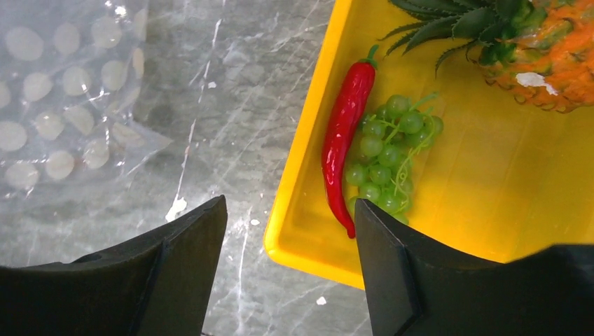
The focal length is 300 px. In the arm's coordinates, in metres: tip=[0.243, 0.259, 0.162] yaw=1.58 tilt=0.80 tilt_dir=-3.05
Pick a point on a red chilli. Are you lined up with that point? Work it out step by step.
Red chilli: pixel (357, 84)
Going straight down, the gripper lands at: (310, 175)
Error right in the picture ≈ 0.041 m
Error up in the picture ≈ 0.081 m
Picture right, in the arm's axes = (cos(yaw), sin(yaw)) = (cos(1.58), sin(1.58)) = (-0.009, 1.000)
Picture up, in the arm's axes = (-sin(yaw), cos(yaw)) = (-1.000, -0.009)
Move = error right × picture right + error up × picture up = 0.041 × (-0.009, 1.000) + 0.081 × (-1.000, -0.009) = (-0.081, 0.040) m
Goal = tip + move = (0.243, 0.259) + (-0.081, 0.040) = (0.162, 0.299) m
Length of the move = √((-0.081)² + 0.040²) = 0.090 m
Lined up (within 0.02 m)? 0.090 ≥ 0.02, so no
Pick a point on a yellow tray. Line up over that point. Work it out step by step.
Yellow tray: pixel (503, 174)
Going straight down, the gripper lands at: (310, 175)
Error right in the picture ≈ 0.182 m
Error up in the picture ≈ 0.000 m
Picture right, in the arm's axes = (cos(yaw), sin(yaw)) = (cos(1.58), sin(1.58)) = (-0.009, 1.000)
Picture up, in the arm's axes = (-sin(yaw), cos(yaw)) = (-1.000, -0.009)
Move = error right × picture right + error up × picture up = 0.182 × (-0.009, 1.000) + 0.000 × (-1.000, -0.009) = (-0.002, 0.182) m
Goal = tip + move = (0.243, 0.259) + (-0.002, 0.182) = (0.241, 0.441) m
Length of the move = √((-0.002)² + 0.182²) = 0.182 m
Already lined up (within 0.02 m)? 0.182 ≥ 0.02, so no
